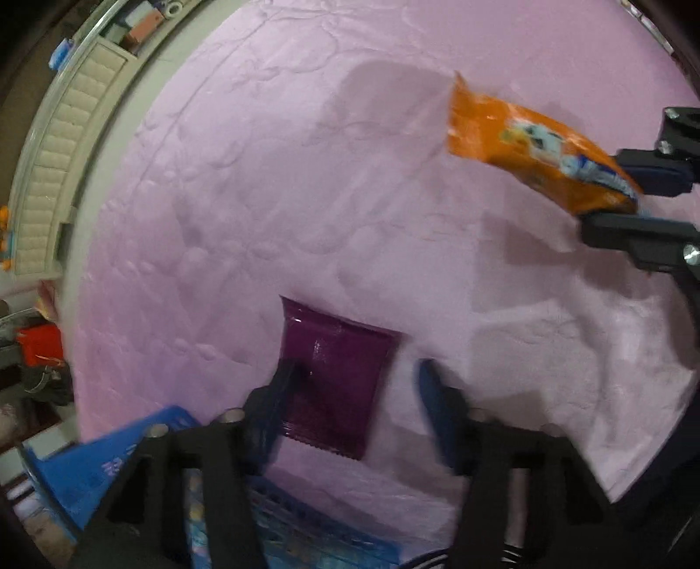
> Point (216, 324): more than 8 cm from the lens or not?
yes
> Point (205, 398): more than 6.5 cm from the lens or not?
yes
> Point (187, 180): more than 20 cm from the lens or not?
no
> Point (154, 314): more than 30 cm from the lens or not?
no
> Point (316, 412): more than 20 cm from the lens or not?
no
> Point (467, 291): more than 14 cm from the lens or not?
no
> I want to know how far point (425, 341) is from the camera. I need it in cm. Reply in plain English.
In this image, the depth of point (425, 341) is roughly 11.0 cm.
